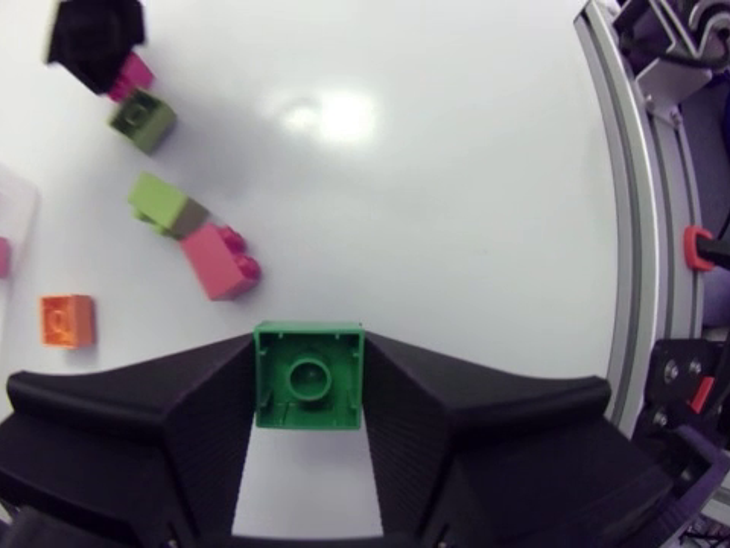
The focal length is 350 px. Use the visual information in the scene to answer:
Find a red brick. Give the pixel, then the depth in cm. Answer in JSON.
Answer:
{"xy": [219, 264], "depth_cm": 14.3}

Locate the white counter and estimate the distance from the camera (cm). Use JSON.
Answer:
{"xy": [444, 229], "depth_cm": 18.4}

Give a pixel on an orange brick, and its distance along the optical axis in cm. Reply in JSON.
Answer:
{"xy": [69, 321], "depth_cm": 14.4}

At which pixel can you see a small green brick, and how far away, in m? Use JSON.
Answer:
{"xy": [143, 119], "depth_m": 0.156}

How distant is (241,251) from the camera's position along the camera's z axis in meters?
0.163

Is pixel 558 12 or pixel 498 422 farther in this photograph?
pixel 558 12

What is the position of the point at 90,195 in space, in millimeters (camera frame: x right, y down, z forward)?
(-177, -49, 168)

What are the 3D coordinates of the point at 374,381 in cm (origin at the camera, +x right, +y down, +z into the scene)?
(0.3, 2.8, 8.7)

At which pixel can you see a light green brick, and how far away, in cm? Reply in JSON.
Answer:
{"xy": [158, 201], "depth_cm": 14.2}

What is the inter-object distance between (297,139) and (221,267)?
0.287 feet

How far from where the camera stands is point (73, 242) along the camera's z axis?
0.538 ft

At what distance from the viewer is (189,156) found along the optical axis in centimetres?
17.6

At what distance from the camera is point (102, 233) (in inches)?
6.57

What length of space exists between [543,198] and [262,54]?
203 mm

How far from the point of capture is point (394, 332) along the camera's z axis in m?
0.177

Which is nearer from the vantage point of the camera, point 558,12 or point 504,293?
point 504,293

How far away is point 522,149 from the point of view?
193 mm

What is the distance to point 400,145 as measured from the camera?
0.612 feet

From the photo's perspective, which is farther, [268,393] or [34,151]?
[34,151]

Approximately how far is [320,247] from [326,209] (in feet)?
0.068

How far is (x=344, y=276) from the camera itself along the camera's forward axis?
0.582 feet

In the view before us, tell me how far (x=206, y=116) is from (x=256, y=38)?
0.069m
